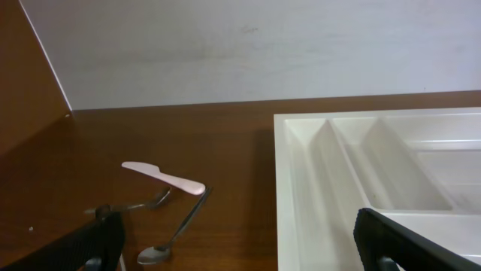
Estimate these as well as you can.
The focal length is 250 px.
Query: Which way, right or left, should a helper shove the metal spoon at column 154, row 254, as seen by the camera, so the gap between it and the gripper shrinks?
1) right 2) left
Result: 1) right
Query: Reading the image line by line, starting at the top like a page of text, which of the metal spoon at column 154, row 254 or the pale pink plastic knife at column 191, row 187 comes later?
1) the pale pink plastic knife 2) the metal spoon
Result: 2) the metal spoon
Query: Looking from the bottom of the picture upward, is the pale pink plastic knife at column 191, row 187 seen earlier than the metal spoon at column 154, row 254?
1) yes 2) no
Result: 2) no
